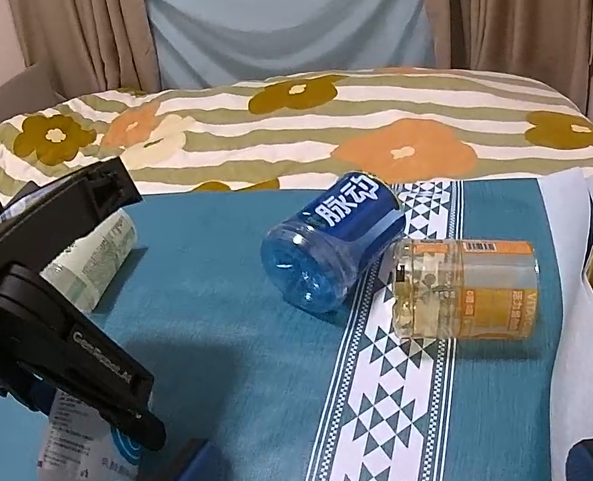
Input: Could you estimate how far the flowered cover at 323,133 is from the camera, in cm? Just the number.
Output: 79.7
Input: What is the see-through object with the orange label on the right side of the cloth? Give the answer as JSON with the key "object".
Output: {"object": "plastic bottle"}
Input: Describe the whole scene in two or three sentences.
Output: Several plastic bottles lie on a teal cloth with a white patterned stripe, and a black robotic gripper reaches in from the left. Behind the cloth is a bed with a striped, flowered cover. Brown and light blue curtains hang in the background.
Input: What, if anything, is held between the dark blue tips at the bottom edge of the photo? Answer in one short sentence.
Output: Nothing is held between the dark blue tips.
